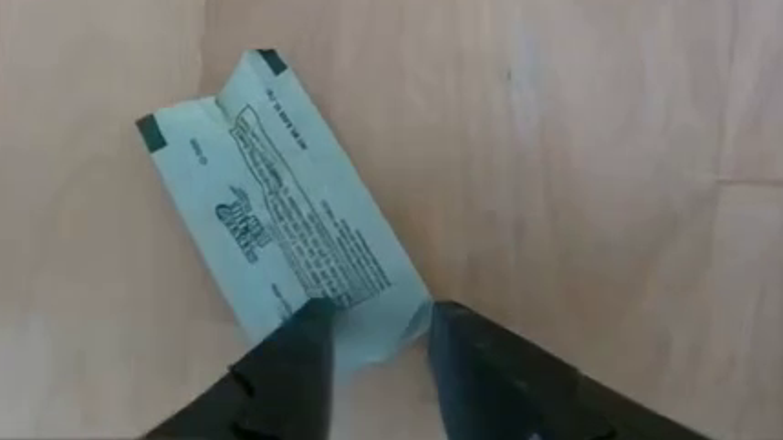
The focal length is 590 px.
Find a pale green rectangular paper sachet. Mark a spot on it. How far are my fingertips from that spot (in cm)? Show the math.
Where the fingertips would meet: at (381, 323), depth ≈ 10.9 cm
Pale green rectangular paper sachet: at (271, 196), depth ≈ 9.3 cm
Forward = object depth - fingertip depth = 9.3 - 10.9 = -1.6 cm
Right of the fingertips ≈ -1.9 cm
Down from the fingertips ≈ -2.3 cm
Straight-line distance = √(forward² + right² + down²) = √((-1.6)² + (-1.9)² + (-2.3)²) = 3.4 cm
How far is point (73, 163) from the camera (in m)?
0.099
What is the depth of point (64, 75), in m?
0.099
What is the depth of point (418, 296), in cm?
9.0
